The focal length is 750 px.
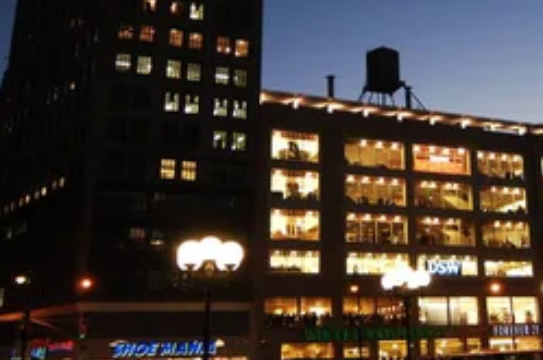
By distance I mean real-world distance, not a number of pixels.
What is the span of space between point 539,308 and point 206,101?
3584cm

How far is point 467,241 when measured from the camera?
224 feet

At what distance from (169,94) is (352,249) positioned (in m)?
20.1

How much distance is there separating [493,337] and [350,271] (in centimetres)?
1452

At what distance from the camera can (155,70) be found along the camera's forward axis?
63.6 meters

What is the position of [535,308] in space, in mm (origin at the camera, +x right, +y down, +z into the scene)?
(24502, 12108, 68053)

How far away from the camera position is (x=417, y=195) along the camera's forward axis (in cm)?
6771

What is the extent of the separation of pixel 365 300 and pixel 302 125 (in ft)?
52.3

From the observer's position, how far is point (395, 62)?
72915 millimetres

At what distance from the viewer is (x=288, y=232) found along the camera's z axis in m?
63.3

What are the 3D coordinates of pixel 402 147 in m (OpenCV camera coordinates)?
(12.13, -2.98, 68.69)

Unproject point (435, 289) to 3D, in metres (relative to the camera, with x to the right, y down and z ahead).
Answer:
(14.32, 9.61, 65.17)

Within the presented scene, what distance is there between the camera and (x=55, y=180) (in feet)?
217

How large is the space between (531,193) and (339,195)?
20810mm

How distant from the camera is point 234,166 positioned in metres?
63.1

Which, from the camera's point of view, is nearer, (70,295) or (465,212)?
(70,295)

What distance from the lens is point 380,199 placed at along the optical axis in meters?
66.6

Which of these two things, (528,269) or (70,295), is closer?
(70,295)

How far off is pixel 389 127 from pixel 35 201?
31.6 meters

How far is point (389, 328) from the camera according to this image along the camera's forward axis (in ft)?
205
